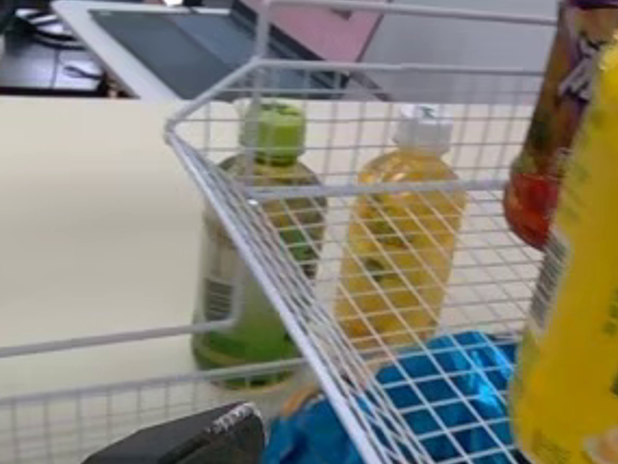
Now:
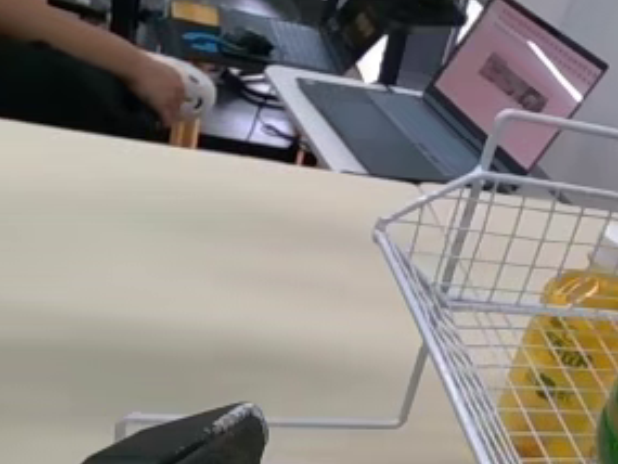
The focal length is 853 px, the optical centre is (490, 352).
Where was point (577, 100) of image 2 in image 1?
out of view
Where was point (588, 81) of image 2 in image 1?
out of view
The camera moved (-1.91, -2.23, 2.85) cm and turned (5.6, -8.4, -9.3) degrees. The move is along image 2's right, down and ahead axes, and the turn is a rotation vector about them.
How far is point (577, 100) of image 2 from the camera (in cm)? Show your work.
Same point in image 1: out of view, so can't triangulate
Depth by eye ≈ 118.3 cm
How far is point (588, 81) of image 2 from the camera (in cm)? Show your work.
Same point in image 1: out of view, so can't triangulate
Depth by eye ≈ 117.5 cm
